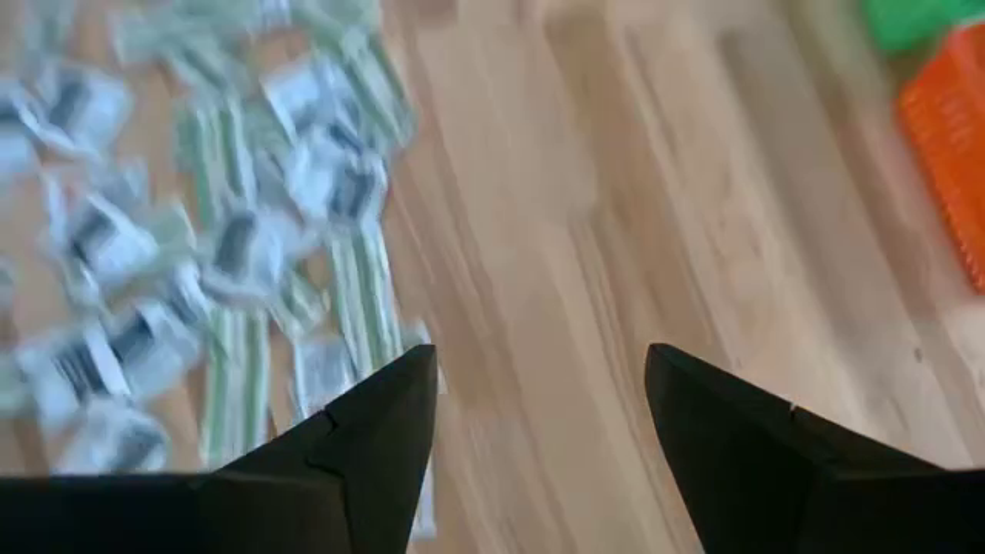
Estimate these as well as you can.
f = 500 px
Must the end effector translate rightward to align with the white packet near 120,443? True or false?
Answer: False
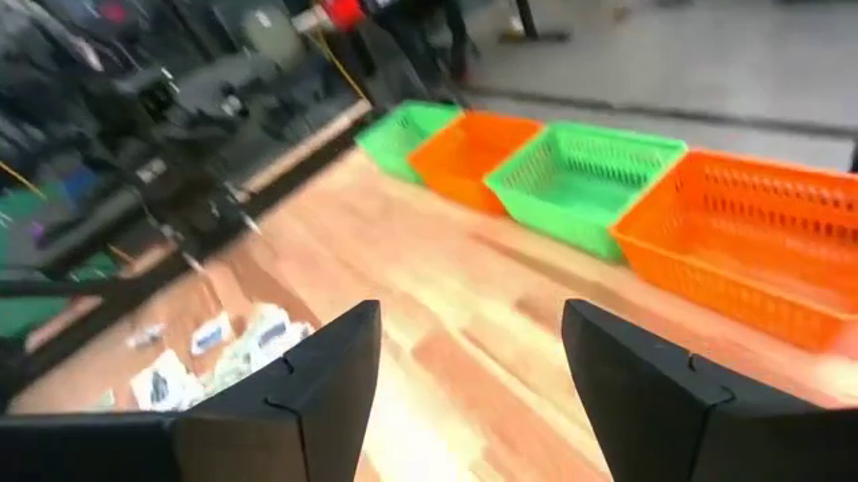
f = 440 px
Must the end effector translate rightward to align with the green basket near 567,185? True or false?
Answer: True
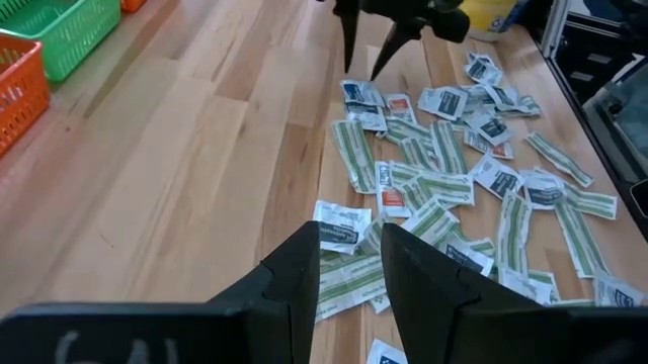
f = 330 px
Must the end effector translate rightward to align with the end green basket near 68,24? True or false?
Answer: False
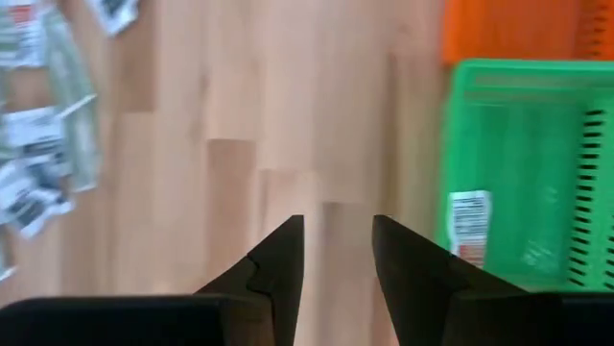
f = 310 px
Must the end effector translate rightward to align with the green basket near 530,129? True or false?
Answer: True
